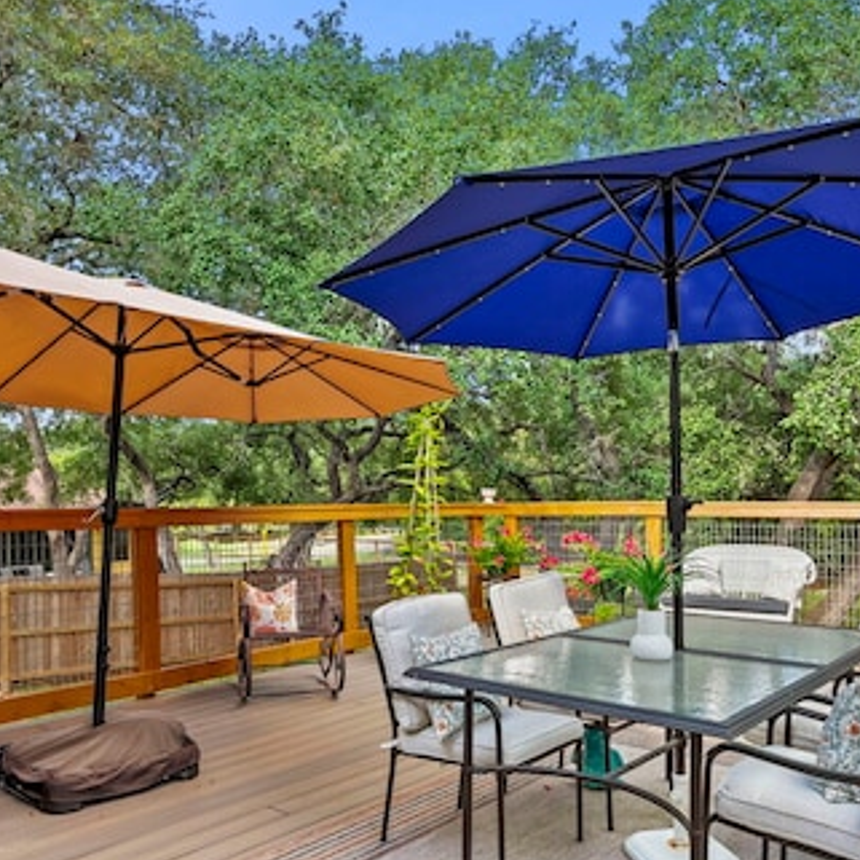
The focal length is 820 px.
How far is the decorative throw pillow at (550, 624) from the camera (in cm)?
353.5
